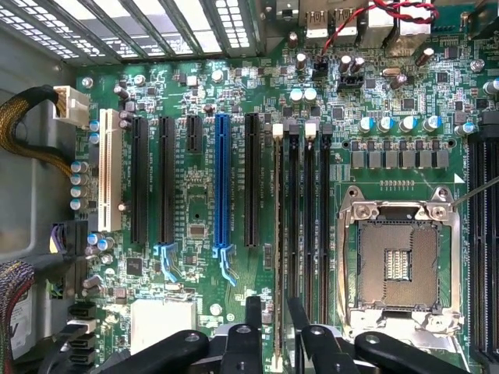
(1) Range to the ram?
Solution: The distance from the camera to the ram is 209 mm.
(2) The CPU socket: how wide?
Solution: Edge to edge, the CPU socket spans 48 mm.
